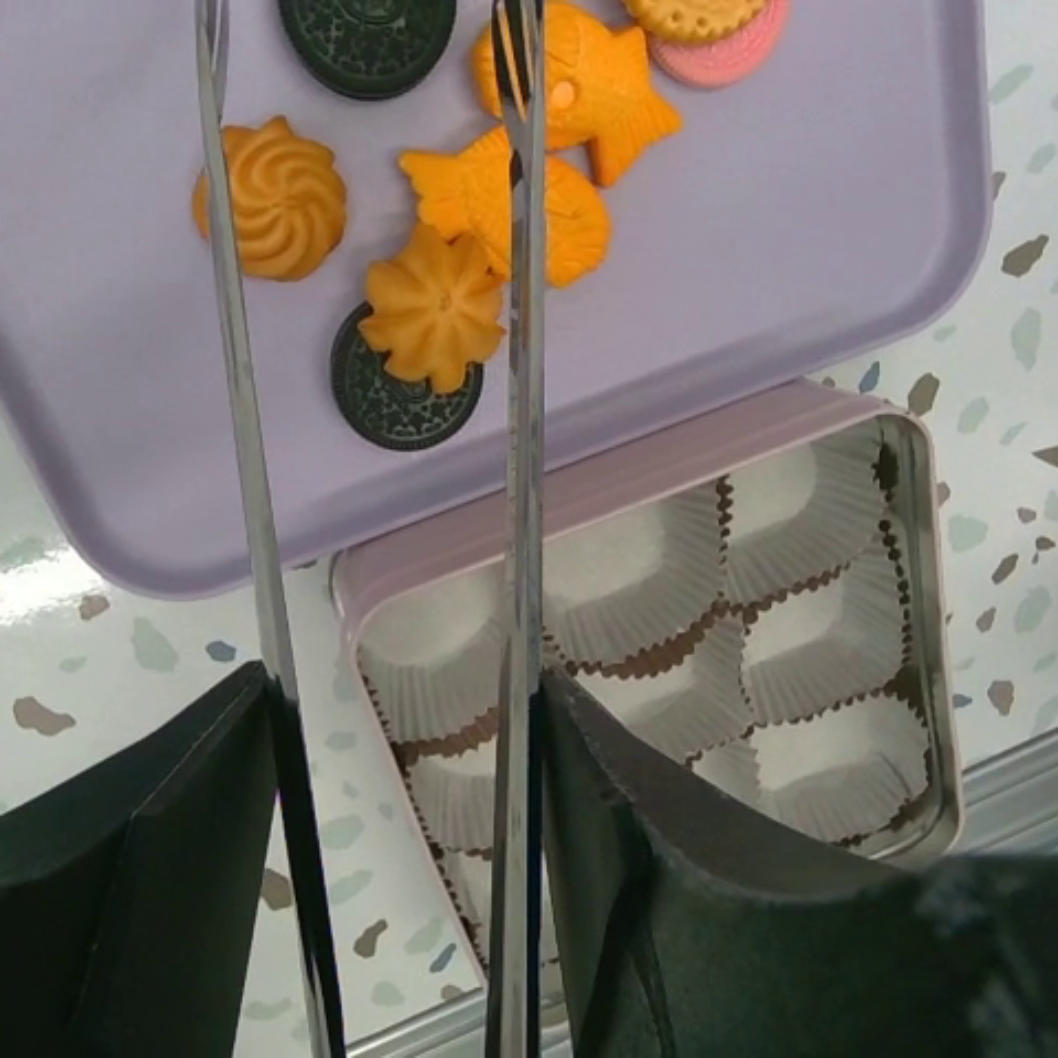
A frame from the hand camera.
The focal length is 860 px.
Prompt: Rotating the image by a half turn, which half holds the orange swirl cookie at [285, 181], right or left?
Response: right

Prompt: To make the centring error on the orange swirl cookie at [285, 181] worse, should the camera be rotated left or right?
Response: right

